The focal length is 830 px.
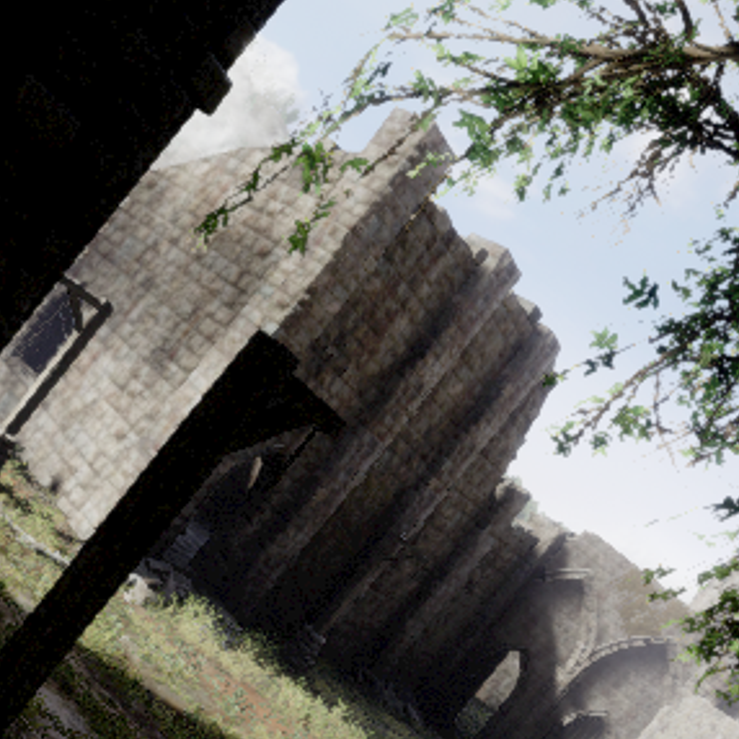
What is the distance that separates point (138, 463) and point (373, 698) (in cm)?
1389

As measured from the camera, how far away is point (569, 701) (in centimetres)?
3383

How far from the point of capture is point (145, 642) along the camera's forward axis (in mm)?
15343

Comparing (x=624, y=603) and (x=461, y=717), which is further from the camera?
(x=461, y=717)

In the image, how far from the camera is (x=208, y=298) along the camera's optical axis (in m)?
20.5

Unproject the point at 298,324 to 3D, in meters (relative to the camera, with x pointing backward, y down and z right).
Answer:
(-18.95, -1.01, -1.72)

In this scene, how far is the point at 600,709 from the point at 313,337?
2270cm

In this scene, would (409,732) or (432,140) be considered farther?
(409,732)

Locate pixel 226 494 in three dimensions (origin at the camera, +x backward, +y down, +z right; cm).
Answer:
(-2937, 457, -531)

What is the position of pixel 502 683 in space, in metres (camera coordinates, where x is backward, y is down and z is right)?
(-55.67, 20.86, 8.45)

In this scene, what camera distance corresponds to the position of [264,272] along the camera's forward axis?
19.9 metres

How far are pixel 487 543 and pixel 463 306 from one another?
437 inches

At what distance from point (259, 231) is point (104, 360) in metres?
5.37

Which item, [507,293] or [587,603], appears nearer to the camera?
[507,293]

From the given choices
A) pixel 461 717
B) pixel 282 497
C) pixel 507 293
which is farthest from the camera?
pixel 461 717

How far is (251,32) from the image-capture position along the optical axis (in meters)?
5.96

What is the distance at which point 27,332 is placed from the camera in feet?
77.4

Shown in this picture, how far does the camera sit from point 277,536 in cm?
2202

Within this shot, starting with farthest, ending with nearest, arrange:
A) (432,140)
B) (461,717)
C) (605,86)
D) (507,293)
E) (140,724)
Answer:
(461,717) → (507,293) → (432,140) → (140,724) → (605,86)

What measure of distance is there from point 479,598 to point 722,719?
8902 millimetres

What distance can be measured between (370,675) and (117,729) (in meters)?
18.1

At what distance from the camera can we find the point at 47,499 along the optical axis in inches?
757

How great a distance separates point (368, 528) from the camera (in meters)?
25.5
